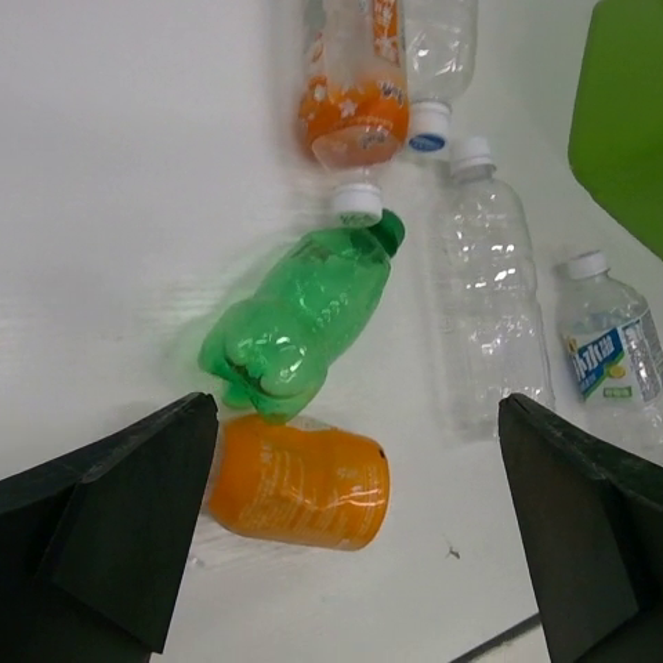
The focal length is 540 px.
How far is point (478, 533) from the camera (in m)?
0.40
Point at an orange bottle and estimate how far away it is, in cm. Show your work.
Location: (305, 482)
Endpoints: (291, 541), (310, 418)
Size in pixels = sqrt((310 - 291)^2 + (541 - 418)^2) = 124 px
Real size ≈ 6.5 cm
Distance = focal length * real size / size in pixels = 540 * 6.5 / 124 = 28.3 cm
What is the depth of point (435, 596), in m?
0.37
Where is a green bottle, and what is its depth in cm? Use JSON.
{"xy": [274, 344], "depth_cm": 25.2}
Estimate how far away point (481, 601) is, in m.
0.40
